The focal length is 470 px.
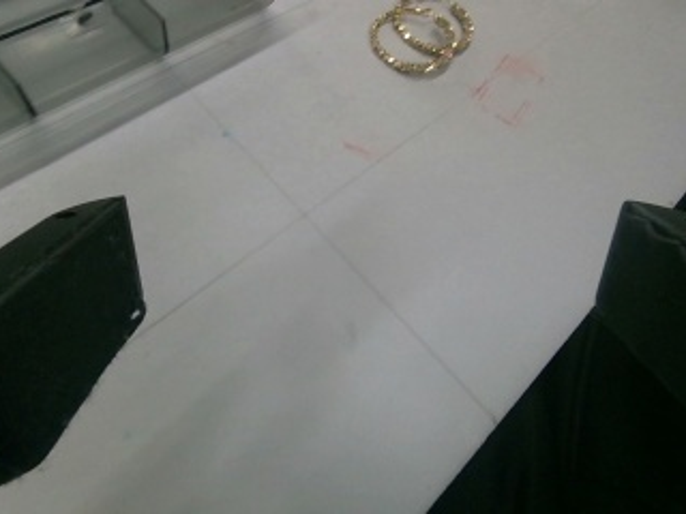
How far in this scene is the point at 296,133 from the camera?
203 mm

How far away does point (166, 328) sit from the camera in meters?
0.160

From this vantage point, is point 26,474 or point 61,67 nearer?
point 26,474

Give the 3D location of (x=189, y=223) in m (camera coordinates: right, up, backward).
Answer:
(-0.059, 0.013, -0.177)

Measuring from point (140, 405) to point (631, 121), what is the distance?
0.891 ft

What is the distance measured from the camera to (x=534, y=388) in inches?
7.03

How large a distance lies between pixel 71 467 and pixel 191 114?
139 mm

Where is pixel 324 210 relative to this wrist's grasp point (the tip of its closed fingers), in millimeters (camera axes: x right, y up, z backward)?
(-11, 14, -83)

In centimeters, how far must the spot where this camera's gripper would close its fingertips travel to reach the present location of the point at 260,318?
7.4

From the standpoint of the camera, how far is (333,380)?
0.539ft

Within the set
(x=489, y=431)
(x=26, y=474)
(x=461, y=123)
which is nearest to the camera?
(x=26, y=474)

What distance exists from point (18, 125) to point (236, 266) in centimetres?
10.4

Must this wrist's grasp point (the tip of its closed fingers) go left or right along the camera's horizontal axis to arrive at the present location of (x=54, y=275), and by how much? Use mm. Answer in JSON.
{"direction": "left", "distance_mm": 44}

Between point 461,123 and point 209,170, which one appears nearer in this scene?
point 209,170

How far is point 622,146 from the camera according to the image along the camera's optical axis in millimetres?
241

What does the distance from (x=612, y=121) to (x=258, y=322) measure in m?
0.214

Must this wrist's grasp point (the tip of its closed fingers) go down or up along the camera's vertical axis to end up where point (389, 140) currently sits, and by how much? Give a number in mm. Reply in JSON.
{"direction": "up", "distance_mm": 48}

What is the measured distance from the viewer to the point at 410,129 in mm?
217

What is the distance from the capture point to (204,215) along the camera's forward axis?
0.179m

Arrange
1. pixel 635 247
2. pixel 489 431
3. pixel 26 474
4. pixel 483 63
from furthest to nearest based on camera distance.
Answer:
pixel 483 63 → pixel 489 431 → pixel 26 474 → pixel 635 247

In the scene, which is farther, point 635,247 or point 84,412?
point 84,412

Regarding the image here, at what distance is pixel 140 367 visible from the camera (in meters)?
0.153

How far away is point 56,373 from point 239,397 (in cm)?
9.5

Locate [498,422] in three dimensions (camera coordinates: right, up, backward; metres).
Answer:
(0.057, -0.061, -0.170)

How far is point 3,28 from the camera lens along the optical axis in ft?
0.633

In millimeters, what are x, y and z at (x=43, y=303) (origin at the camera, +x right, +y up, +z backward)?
(-41, -6, -63)

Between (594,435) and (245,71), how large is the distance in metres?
0.210
